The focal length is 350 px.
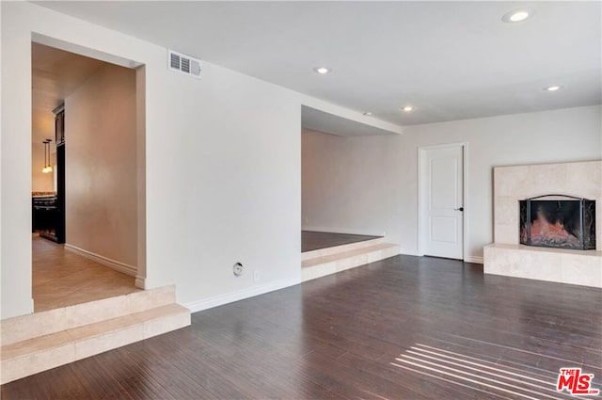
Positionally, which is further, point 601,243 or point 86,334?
point 601,243

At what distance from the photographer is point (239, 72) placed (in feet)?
13.7

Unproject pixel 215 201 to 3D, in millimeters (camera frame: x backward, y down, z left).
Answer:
(-4004, 21, 961)

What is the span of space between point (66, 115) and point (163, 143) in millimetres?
3438

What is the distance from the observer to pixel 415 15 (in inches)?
110

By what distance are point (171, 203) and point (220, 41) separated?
5.40 ft

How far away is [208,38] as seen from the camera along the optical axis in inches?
129

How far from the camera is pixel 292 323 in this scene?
347 cm

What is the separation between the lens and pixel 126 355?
2.77 metres

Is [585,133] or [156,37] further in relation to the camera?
[585,133]

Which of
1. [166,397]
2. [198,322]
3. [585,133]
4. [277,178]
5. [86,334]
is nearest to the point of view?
[166,397]

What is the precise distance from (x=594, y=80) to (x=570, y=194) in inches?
75.1

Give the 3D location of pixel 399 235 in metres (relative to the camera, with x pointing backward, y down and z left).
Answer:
(-7.57, 0.76, -2.10)

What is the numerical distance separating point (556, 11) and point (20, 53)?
4.10 m

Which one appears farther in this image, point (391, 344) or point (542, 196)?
point (542, 196)

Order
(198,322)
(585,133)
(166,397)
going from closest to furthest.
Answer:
(166,397) → (198,322) → (585,133)

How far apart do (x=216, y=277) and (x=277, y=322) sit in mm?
952

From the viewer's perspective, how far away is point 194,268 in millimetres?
3797

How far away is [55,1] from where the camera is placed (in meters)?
2.66

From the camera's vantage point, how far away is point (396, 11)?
2.74m

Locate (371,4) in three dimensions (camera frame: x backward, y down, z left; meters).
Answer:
(-2.64, -1.45, -0.52)

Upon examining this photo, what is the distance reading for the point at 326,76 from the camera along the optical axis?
4312 mm

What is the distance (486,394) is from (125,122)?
431 cm
